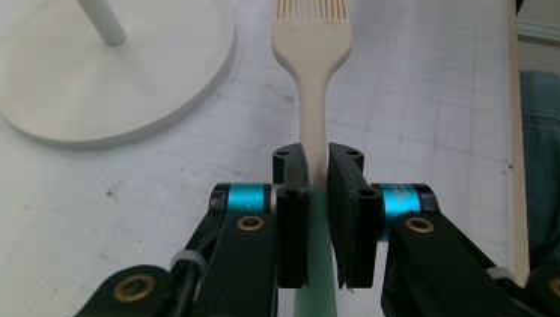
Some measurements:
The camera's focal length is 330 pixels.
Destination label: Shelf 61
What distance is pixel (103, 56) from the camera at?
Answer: Looking through the camera, pixel (103, 56) is about 0.274 meters away.
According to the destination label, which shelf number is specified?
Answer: The label specifies shelf 61.
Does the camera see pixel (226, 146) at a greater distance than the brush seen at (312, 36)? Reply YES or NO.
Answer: YES
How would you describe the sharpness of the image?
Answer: Somewhat soft and slightly grainy
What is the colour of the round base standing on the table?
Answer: The round base is white.
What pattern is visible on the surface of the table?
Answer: A faint grid of lines
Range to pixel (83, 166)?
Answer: The estimated depth of pixel (83, 166) from the camera is 0.237 meters.
